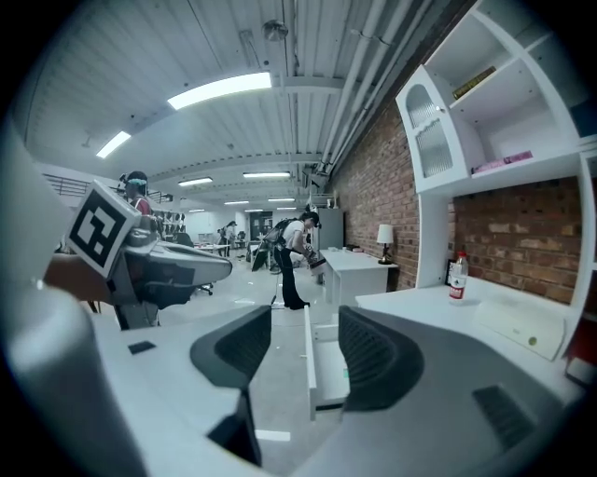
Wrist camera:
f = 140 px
Input: Along the viewing direction, how far away is the surface at (384, 303)? (Unit: cm) Leave out the unit.
Output: 53.0
Input: Range to the surface at (316, 306)? (Unit: cm) Leave out the unit.
Output: 197.0
Input: I want to know how far the surface at (212, 264) is from the camera. (Unit: cm) Leave out the unit.
Output: 15.4
Input: distance camera the surface at (322, 162)
(Unit: cm) Leave out the unit.
Output: 280.3
Input: What's the camera depth reading for the surface at (381, 280)? (Unit: cm) Leave out the unit.
Output: 119.1
Input: For this image, is the surface at (254, 175) less than 200cm away from the camera?
Output: no
Input: Find the distance between the surface at (254, 175) and the surface at (384, 303). (Unit: cm) Leave out the unit.
Output: 384.2
